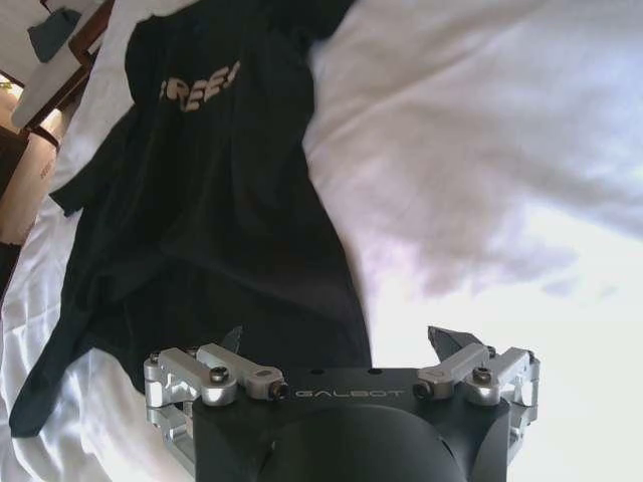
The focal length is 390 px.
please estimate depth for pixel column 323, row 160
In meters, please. About 0.327 m
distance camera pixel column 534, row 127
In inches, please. About 9.1 in
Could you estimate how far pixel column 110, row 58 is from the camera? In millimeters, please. About 915 mm
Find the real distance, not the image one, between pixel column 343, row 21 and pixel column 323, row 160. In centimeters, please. About 14.3 cm
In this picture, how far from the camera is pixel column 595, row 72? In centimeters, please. About 21.9 cm
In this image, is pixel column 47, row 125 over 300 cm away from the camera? Yes
